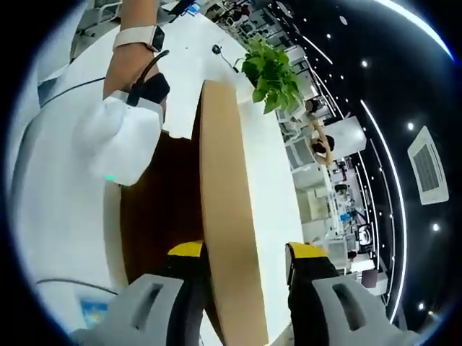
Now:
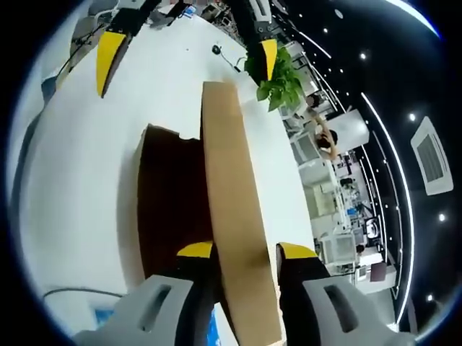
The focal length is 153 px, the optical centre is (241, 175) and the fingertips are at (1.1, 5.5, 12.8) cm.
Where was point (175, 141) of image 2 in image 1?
[165, 139]
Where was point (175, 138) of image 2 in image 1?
[164, 136]
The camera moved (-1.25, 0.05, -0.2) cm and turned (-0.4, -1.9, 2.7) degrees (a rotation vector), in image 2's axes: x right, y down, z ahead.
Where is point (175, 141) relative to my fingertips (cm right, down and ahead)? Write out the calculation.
Same point in image 1: (165, 139)
Lens distortion: too large to triangulate
Depth ≈ 24.2 cm
Right of the camera ≈ -11.4 cm
Down from the camera ≈ -5.9 cm
Offset = (right, down, depth) - fingertips = (-11.4, -5.9, 24.2) - (1.1, 5.5, 12.8) = (-12.5, -11.4, 11.4) cm
If I closed now, would that point be between the fingertips? no
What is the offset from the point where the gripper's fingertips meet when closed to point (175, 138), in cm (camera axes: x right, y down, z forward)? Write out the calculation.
Same point in image 1: (164, 136)
Lens distortion: too large to triangulate
Depth ≈ 23.8 cm
Right of the camera ≈ -11.3 cm
Down from the camera ≈ -6.5 cm
Offset = (right, down, depth) - fingertips = (-11.3, -6.5, 23.8) - (1.1, 5.5, 12.8) = (-12.4, -12.0, 11.0) cm
If I closed now, would that point be between the fingertips? no
